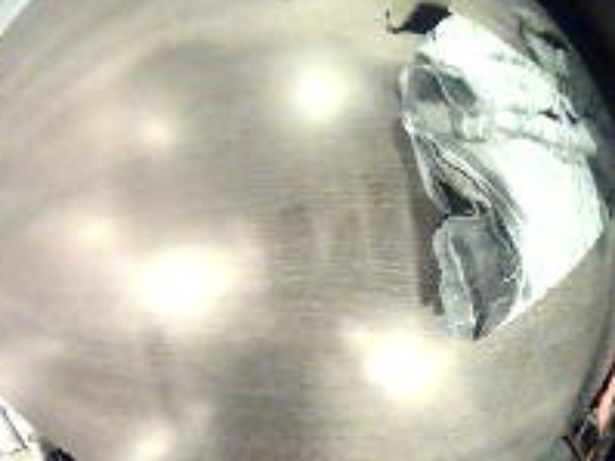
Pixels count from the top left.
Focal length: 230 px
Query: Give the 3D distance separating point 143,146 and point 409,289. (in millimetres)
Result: ~212 mm
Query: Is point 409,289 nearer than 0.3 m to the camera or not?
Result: yes
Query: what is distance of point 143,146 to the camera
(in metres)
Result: ~0.145 m
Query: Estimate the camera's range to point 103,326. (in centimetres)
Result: ~13.7 cm
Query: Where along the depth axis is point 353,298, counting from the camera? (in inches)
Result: ~5.7 in
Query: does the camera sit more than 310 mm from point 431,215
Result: no
